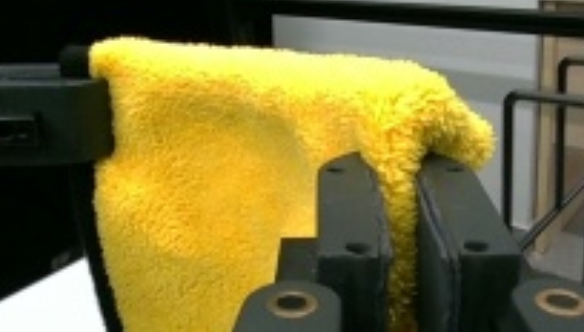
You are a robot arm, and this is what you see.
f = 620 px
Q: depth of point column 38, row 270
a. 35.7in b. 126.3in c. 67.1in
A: c
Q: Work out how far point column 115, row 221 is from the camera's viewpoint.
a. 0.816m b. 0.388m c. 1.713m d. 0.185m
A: d
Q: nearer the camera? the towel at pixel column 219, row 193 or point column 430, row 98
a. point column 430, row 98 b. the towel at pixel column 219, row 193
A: a
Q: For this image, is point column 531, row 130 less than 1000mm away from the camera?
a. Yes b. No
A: b
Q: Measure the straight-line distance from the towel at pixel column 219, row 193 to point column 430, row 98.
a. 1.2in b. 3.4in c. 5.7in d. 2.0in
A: b
